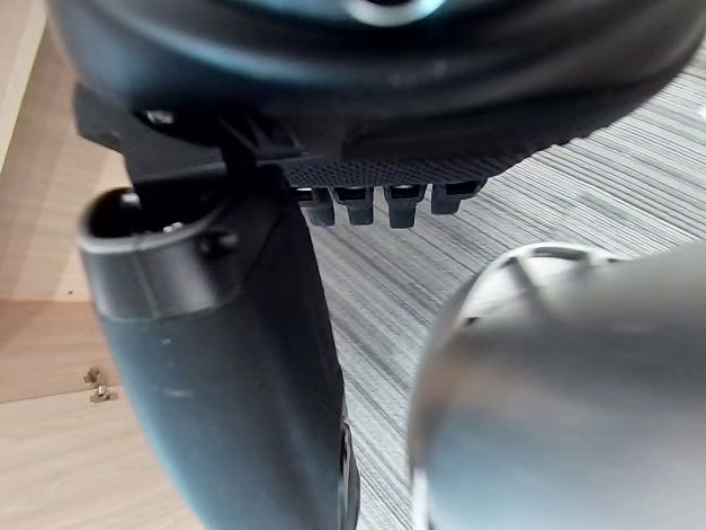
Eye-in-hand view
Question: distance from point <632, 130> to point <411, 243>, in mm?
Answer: 390 millimeters

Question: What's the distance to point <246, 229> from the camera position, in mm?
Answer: Approximately 52 millimeters.

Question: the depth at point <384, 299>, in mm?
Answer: Estimated at 691 millimeters.

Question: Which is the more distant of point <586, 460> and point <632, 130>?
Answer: Point <632, 130>, by depth.

